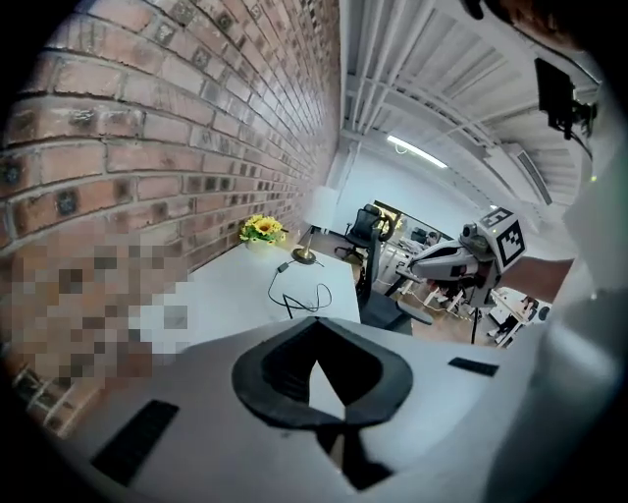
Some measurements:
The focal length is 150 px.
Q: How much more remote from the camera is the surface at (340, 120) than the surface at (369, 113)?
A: around 290 mm
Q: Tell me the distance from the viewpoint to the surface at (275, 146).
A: around 653 mm
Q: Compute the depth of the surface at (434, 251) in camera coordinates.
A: around 226 mm
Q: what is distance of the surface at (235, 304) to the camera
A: around 387 mm
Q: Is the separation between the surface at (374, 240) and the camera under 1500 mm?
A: yes
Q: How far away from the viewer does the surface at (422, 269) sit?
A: around 203 mm
